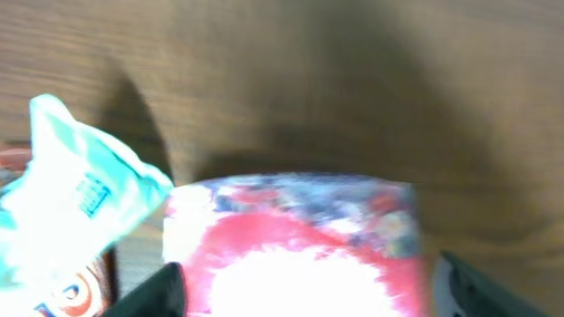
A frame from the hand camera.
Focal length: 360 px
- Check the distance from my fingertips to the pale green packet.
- roughly 0.136 m
